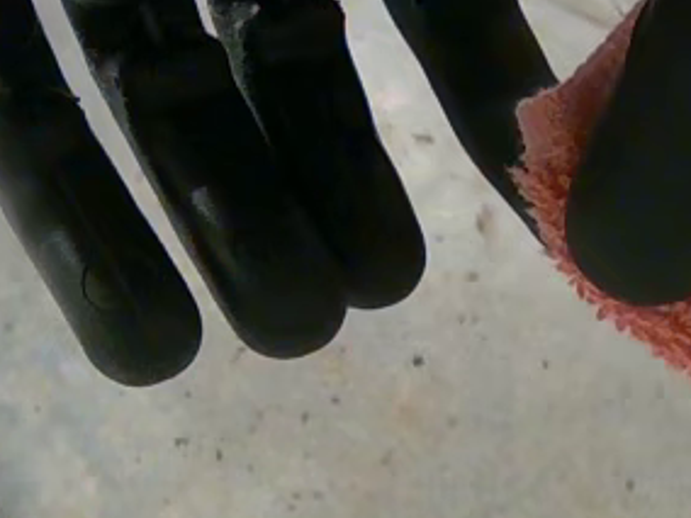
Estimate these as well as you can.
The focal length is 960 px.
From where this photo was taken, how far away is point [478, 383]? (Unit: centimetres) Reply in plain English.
59.9cm.
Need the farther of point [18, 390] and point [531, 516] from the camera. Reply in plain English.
Point [18, 390] is the more distant one.
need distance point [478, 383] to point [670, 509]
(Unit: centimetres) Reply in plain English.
About 14.3cm apart.
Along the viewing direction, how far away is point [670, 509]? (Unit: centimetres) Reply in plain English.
Roughly 51.3cm.
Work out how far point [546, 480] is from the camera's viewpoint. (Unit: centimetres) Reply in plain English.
Somewhere near 55.2cm.
